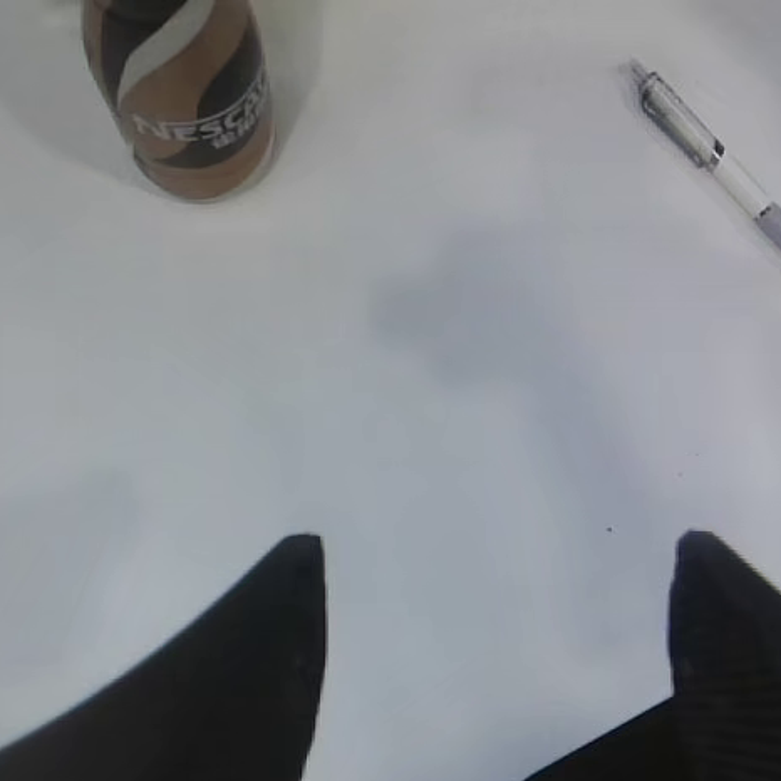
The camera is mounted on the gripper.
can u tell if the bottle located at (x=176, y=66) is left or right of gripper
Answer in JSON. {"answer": "left"}
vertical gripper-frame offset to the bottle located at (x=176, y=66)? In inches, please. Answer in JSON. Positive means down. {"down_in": -2.8}
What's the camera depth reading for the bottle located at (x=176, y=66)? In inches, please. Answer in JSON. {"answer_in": 10.2}
